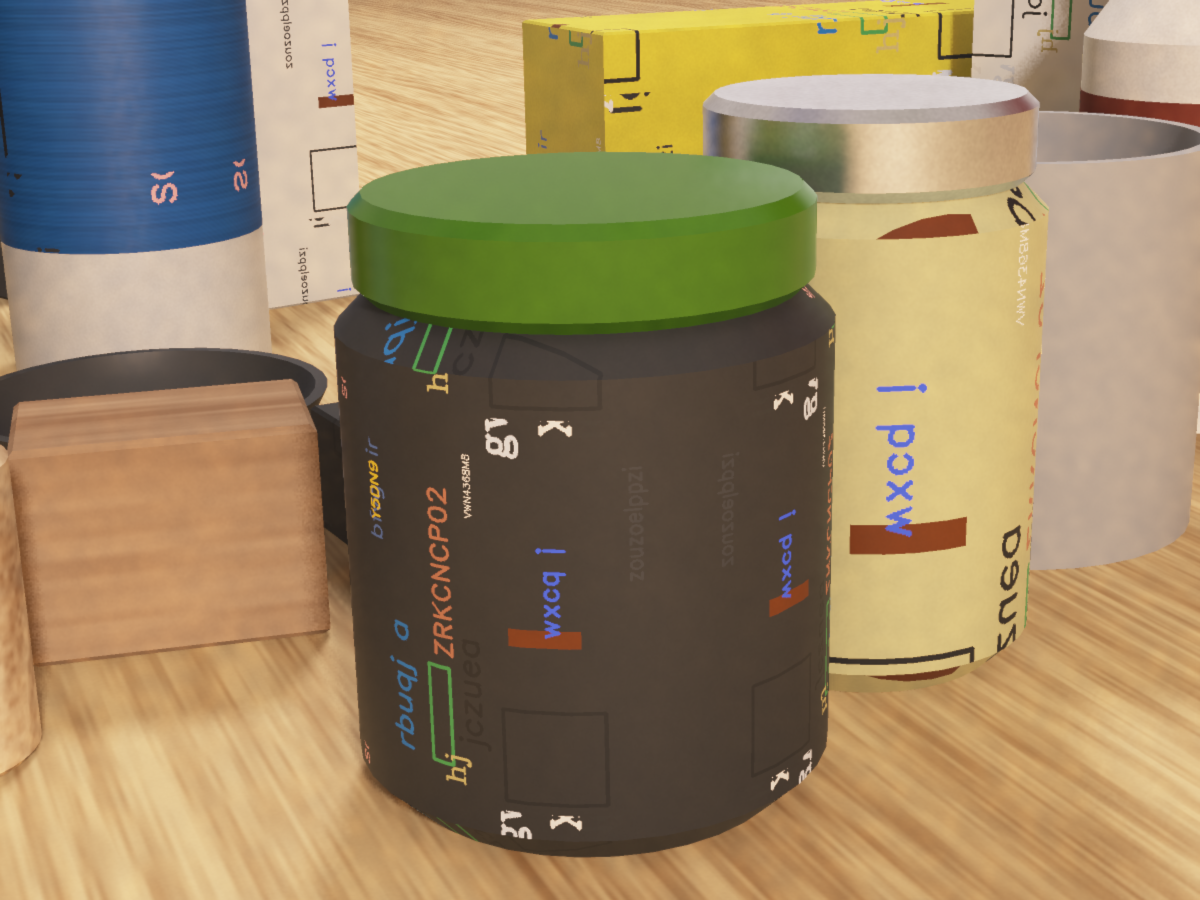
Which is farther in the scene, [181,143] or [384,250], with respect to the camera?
[181,143]

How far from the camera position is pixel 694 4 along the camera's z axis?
2003 millimetres

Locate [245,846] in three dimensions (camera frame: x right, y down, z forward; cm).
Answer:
(-5.3, 6.0, 27.7)

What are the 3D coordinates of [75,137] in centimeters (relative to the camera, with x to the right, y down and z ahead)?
(-14.3, -8.5, 50.4)

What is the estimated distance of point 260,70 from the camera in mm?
600

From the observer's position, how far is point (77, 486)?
1.094 feet

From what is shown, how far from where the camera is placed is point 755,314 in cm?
25.7

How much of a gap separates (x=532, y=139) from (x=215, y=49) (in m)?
0.11

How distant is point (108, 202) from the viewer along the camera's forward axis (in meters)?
0.51

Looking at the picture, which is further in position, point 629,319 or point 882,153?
point 882,153

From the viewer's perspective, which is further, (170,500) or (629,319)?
(170,500)

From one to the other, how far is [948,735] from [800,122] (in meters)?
0.10

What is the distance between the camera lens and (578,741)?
0.26 meters

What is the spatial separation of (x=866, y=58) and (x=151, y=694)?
325mm

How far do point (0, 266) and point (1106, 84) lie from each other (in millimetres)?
382

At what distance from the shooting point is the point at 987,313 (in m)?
0.30

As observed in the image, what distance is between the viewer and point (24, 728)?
0.993 ft
